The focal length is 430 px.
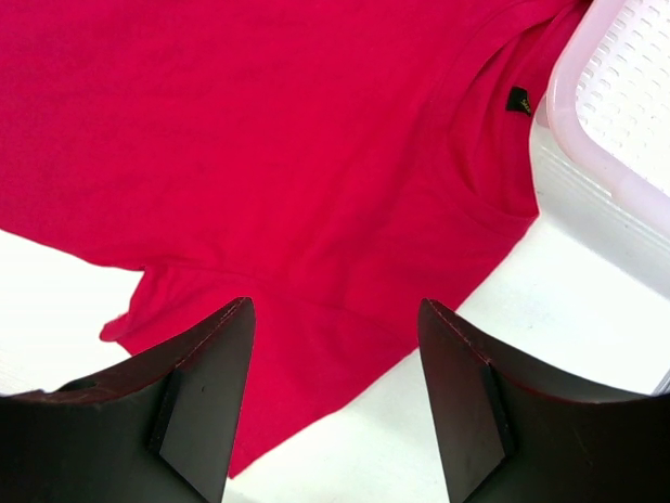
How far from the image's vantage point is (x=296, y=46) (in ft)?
0.948

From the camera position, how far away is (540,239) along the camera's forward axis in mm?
319

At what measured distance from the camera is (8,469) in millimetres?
45

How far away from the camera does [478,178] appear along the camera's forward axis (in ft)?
1.004

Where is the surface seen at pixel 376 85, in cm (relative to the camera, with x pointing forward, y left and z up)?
(29.4, -2.9, 11.5)

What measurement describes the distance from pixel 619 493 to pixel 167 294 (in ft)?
0.997

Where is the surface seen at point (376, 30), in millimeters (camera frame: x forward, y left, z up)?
(289, -29, 151)

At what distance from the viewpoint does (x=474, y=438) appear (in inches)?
3.42

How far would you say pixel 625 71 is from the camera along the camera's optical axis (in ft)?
0.972

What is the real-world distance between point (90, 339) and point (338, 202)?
0.702 ft

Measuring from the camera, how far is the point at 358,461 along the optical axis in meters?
0.344

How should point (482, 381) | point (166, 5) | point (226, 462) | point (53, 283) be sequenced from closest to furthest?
point (482, 381)
point (226, 462)
point (166, 5)
point (53, 283)

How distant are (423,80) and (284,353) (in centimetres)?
22.1

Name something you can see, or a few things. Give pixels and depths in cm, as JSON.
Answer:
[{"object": "small dark neck label", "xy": [518, 100], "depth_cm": 28.9}, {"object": "red t-shirt", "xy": [263, 130], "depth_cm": 29.8}, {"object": "basket", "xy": [598, 221], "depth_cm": 31.8}]

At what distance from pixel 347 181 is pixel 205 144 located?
0.338 feet

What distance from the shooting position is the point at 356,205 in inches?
12.11

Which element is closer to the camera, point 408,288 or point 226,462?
point 226,462

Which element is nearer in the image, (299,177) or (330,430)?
(299,177)
